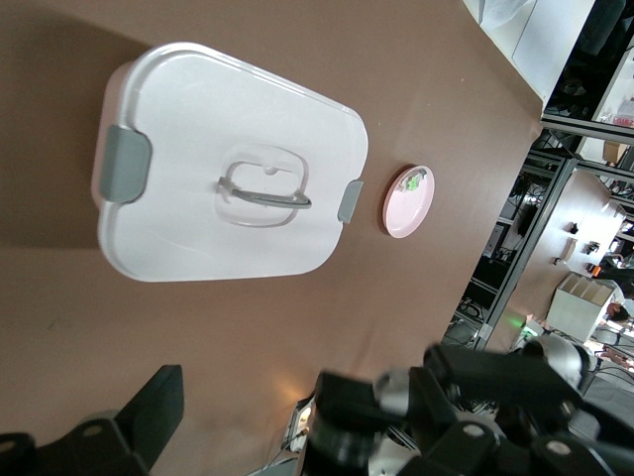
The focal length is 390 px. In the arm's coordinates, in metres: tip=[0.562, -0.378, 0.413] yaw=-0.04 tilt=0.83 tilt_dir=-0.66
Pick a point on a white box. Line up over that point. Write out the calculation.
White box: at (233, 164)
Going straight down, the gripper lands at: (105, 200)
Offset right in the picture: about 0.129 m
Offset up in the picture: about 0.004 m
Picture right, in the arm's axes = (cos(yaw), sin(yaw)) = (cos(-0.04), sin(-0.04)) = (0.999, -0.040)
Picture up, in the arm's axes = (-sin(yaw), cos(yaw)) = (0.040, 0.999)
Move = offset right * picture right + offset up * picture up = 0.129 * (0.999, -0.040) + 0.004 * (0.040, 0.999) = (0.129, -0.001) m
Goal = tip + move = (0.562, -0.378) + (0.129, -0.001) = (0.691, -0.379) m
Length of the move = sqrt(0.129^2 + (-0.001)^2) = 0.129 m
Lined up before moving (within 0.02 m)? 0.129 >= 0.02, so no
